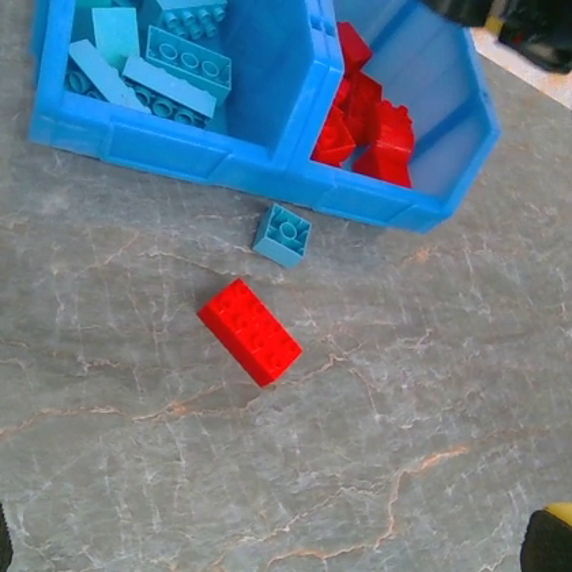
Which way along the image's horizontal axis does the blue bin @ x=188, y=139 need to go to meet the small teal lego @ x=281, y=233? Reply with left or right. Right.
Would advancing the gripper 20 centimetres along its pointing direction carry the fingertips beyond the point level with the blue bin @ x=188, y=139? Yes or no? No.
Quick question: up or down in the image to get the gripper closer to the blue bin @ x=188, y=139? Up.
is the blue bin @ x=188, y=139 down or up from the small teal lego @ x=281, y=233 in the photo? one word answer Up.
